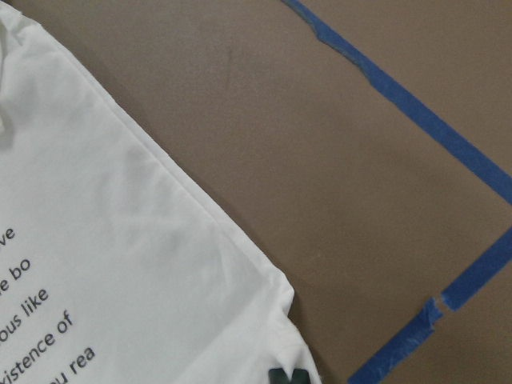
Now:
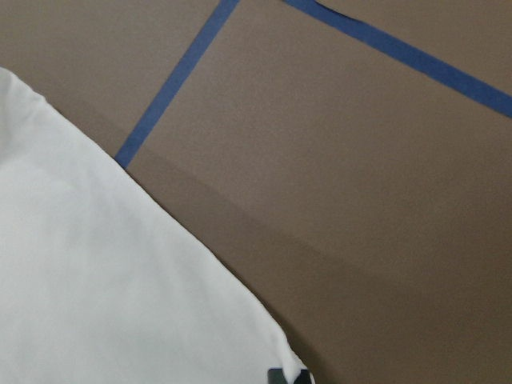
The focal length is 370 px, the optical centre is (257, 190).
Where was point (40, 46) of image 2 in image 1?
out of view
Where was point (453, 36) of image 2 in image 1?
out of view
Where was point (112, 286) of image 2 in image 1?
out of view
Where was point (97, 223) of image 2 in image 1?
out of view
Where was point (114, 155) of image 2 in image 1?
out of view
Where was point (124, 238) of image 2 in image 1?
out of view
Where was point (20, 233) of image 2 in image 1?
out of view
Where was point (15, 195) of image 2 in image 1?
out of view
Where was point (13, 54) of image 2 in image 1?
out of view
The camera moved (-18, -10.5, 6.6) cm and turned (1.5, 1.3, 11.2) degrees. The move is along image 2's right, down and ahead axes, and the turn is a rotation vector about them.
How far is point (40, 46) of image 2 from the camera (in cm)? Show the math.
Same point in image 1: out of view, so can't triangulate
Estimated depth ≈ 23.6 cm
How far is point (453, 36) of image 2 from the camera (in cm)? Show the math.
Same point in image 1: out of view, so can't triangulate
Estimated depth ≈ 18.0 cm
